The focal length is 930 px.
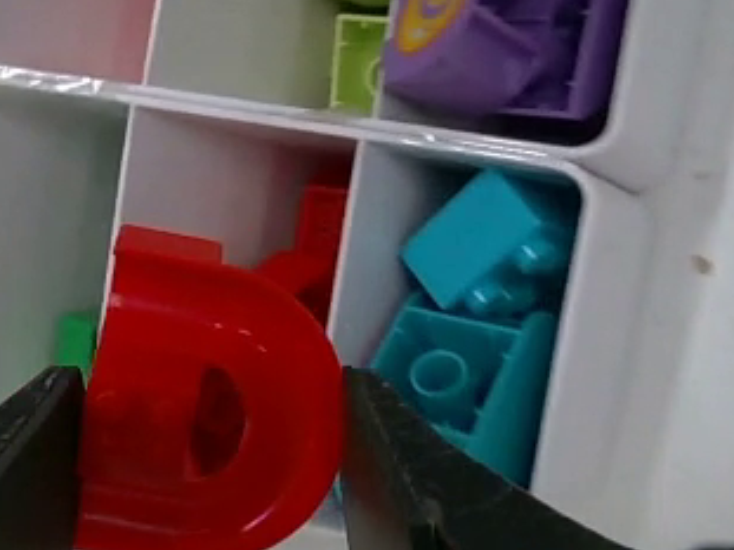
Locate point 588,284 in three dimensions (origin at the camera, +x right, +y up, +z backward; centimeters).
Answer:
(4.9, -0.2, -21.7)

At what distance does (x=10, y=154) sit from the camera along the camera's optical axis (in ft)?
0.77

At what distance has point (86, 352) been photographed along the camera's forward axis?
247 millimetres

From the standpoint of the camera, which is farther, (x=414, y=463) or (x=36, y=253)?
(x=36, y=253)

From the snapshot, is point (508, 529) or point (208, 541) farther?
point (208, 541)

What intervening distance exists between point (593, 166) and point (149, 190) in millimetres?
102

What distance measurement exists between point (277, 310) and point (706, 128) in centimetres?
17.5

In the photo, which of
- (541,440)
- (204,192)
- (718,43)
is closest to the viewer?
(541,440)

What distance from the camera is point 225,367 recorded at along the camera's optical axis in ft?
0.44

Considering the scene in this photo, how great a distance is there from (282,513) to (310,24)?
0.16 meters

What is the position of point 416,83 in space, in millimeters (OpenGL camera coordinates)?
(10, 41, -200)

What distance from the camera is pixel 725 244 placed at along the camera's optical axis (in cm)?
26.5

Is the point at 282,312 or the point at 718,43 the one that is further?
the point at 718,43

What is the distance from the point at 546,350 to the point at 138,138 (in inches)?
4.26

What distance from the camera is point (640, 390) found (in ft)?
0.90

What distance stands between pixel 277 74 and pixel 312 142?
2.5 centimetres

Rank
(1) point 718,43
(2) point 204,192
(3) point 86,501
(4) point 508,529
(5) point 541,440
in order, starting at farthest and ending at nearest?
(1) point 718,43 > (2) point 204,192 > (5) point 541,440 > (3) point 86,501 > (4) point 508,529

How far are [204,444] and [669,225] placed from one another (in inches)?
6.84

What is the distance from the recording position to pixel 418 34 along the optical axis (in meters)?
0.20

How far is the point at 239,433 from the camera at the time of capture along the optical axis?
0.14 meters

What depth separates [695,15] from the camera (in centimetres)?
25.7

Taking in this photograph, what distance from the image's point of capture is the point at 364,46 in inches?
9.93

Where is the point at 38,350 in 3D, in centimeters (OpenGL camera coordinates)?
(-9.5, -2.2, -25.7)
